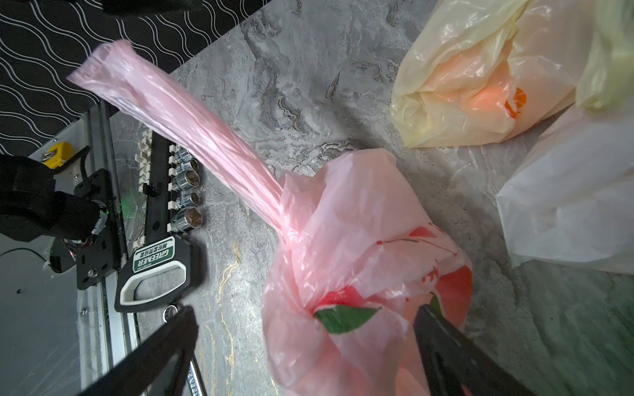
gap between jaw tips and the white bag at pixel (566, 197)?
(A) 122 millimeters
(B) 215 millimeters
B
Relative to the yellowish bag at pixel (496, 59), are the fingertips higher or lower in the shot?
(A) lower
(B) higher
A
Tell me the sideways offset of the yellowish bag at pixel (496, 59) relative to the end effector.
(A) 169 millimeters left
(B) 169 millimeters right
B
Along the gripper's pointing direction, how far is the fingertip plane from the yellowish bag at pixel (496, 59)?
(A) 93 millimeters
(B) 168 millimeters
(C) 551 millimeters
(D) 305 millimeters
B
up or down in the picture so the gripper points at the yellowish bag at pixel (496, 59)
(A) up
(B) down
A
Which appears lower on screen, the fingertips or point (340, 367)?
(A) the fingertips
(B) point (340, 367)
B
